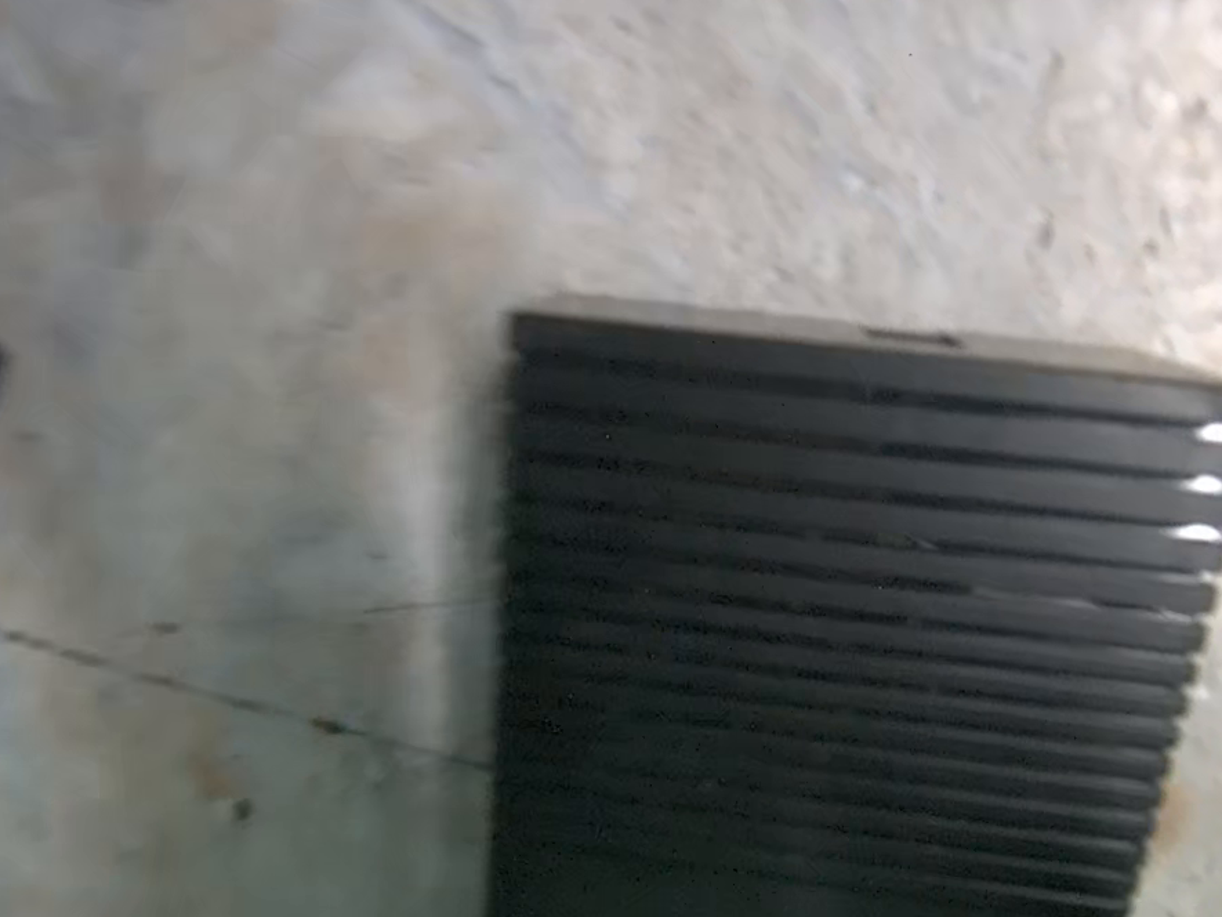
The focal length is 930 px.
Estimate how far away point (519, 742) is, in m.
0.093
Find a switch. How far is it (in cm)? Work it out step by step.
Pixel: (854, 699)
Opposite edges: (492, 823), (1146, 850)
Size in the image = √((1146 - 492)² + (850 - 823)²) = 655 px
True size ≈ 6.4 cm
Distance from the camera = focal length · true size / size in the image = 930 · 6.4 / 655 = 9.1 cm
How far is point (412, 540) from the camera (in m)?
0.117
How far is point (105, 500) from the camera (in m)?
0.120
